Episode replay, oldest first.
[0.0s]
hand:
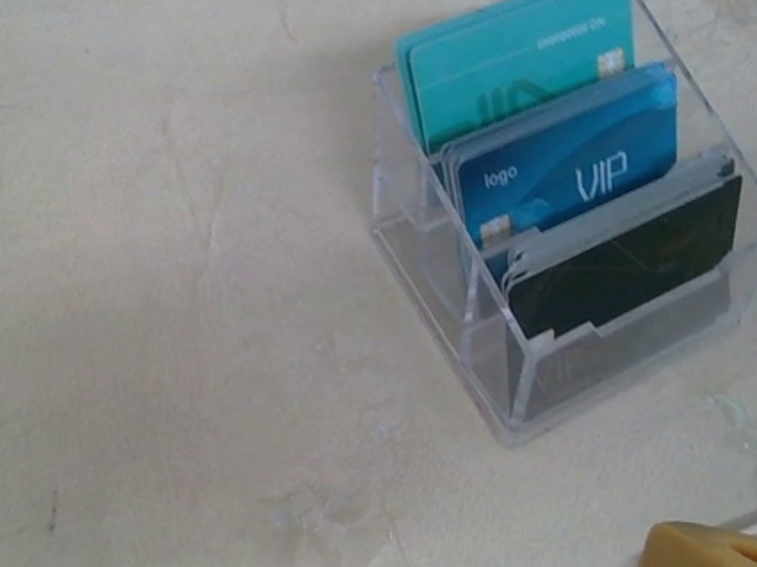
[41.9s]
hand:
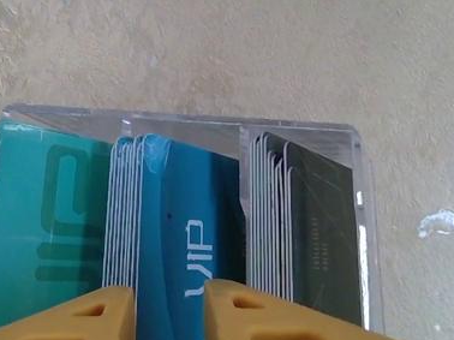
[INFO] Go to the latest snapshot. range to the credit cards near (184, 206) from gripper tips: 3.9 centimeters
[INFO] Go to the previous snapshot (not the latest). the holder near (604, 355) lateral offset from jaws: right by 10.3 centimeters
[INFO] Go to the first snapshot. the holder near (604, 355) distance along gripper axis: 12.5 centimeters
